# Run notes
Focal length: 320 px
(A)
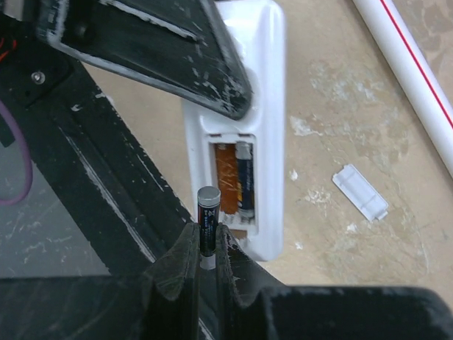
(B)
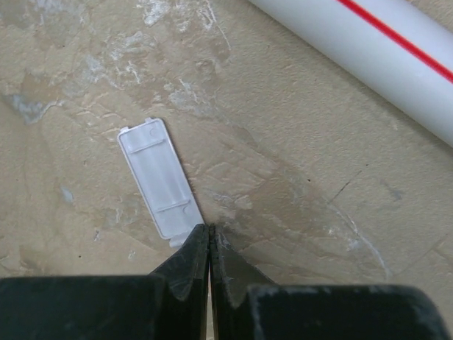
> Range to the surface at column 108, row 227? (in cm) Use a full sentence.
In this image, the depth of the surface at column 108, row 227 is roughly 16.1 centimetres.
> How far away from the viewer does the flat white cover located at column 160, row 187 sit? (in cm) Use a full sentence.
In this image, the depth of the flat white cover located at column 160, row 187 is roughly 15.0 centimetres.
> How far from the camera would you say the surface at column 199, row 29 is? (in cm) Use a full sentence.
From where the picture was taken, the surface at column 199, row 29 is about 12.8 centimetres away.
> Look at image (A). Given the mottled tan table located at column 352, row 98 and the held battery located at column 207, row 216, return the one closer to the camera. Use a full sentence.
Of the mottled tan table located at column 352, row 98 and the held battery located at column 207, row 216, the one in front from the camera's view is the held battery.
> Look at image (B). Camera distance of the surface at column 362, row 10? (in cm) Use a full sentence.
The surface at column 362, row 10 has a depth from the camera of 9.3 centimetres.
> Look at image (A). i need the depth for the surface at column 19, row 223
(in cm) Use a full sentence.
The distance between the camera and the surface at column 19, row 223 comes out to 34.3 centimetres.
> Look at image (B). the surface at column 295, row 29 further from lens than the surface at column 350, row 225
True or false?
false
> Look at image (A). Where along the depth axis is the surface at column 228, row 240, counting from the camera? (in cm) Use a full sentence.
The distance from the camera to the surface at column 228, row 240 is 11.7 centimetres.
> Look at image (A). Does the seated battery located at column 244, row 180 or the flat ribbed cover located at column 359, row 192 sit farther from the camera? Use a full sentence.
Between the flat ribbed cover located at column 359, row 192 and the seated battery located at column 244, row 180, the one that lies farther from the camera is the flat ribbed cover.
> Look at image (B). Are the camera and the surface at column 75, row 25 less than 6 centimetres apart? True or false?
false
